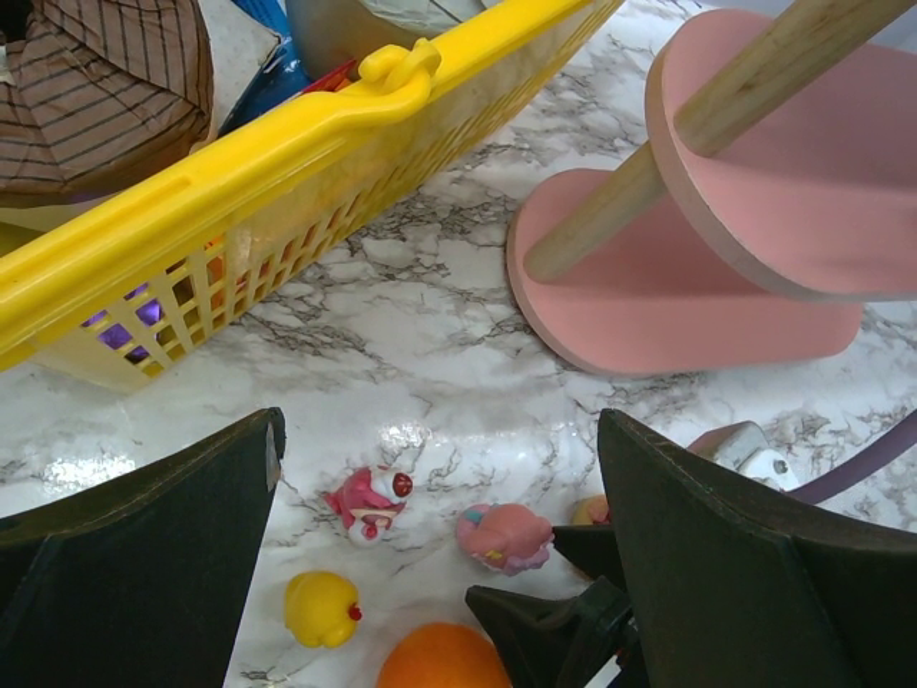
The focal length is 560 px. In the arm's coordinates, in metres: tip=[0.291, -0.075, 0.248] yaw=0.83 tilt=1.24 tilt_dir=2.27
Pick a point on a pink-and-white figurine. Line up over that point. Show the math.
Pink-and-white figurine: pixel (370, 498)
Going straight down, the gripper lands at: (320, 494)
Gap right in the picture ≈ 0.022 m
Gap up in the picture ≈ -0.006 m
Picture right, in the arm's axes = (cos(yaw), sin(yaw)) = (cos(0.83), sin(0.83)) = (0.675, 0.738)
Picture up, in the arm's axes = (-sin(yaw), cos(yaw)) = (-0.738, 0.675)
Move = gap right · picture right + gap up · picture up = 0.022 · (0.675, 0.738) + (-0.006) · (-0.738, 0.675) = (0.019, 0.012) m
New position = tip + move = (0.291, -0.075) + (0.019, 0.012) = (0.310, -0.063) m
Length of the move = √(0.019² + 0.012²) = 0.022 m
Lined up to begin with (within 0.02 m)? 0.022 ≥ 0.02, so no
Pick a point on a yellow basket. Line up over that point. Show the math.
Yellow basket: pixel (205, 237)
Going straight down, the gripper lands at: (320, 494)
Gap right in the picture ≈ -0.063 m
Gap up in the picture ≈ 0.045 m
Picture right, in the arm's axes = (cos(yaw), sin(yaw)) = (cos(0.83), sin(0.83)) = (0.675, 0.738)
Picture up, in the arm's axes = (-sin(yaw), cos(yaw)) = (-0.738, 0.675)
Move = gap right · picture right + gap up · picture up = -0.063 · (0.675, 0.738) + 0.045 · (-0.738, 0.675) = (-0.076, -0.016) m
New position = tip + move = (0.291, -0.075) + (-0.076, -0.016) = (0.215, -0.091) m
Length of the move = √((-0.076)² + (-0.016)²) = 0.078 m
Lined up to begin with (within 0.02 m)? 0.078 ≥ 0.02, so no
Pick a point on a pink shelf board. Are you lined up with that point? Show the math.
Pink shelf board: pixel (807, 204)
Going straight down, the gripper lands at: (320, 494)
Gap right in the picture ≈ 0.219 m
Gap up in the picture ≈ 0.140 m
Picture right, in the arm's axes = (cos(yaw), sin(yaw)) = (cos(0.83), sin(0.83)) = (0.675, 0.738)
Picture up, in the arm's axes = (-sin(yaw), cos(yaw)) = (-0.738, 0.675)
Move = gap right · picture right + gap up · picture up = 0.219 · (0.675, 0.738) + 0.140 · (-0.738, 0.675) = (0.045, 0.256) m
New position = tip + move = (0.291, -0.075) + (0.045, 0.256) = (0.336, 0.181) m
Length of the move = √(0.045² + 0.256²) = 0.260 m
Lined up (within 0.02 m)? 0.260 ≥ 0.02, so no
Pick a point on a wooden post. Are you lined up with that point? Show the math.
Wooden post: pixel (817, 32)
Going straight down, the gripper lands at: (320, 494)
Gap right in the picture ≈ 0.138 m
Gap up in the picture ≈ 0.153 m
Picture right, in the arm's axes = (cos(yaw), sin(yaw)) = (cos(0.83), sin(0.83)) = (0.675, 0.738)
Picture up, in the arm's axes = (-sin(yaw), cos(yaw)) = (-0.738, 0.675)
Move = gap right · picture right + gap up · picture up = 0.138 · (0.675, 0.738) + 0.153 · (-0.738, 0.675) = (-0.020, 0.205) m
New position = tip + move = (0.291, -0.075) + (-0.020, 0.205) = (0.271, 0.130) m
Length of the move = √((-0.020)² + 0.205²) = 0.206 m
Lined up (within 0.02 m)? 0.206 ≥ 0.02, so no
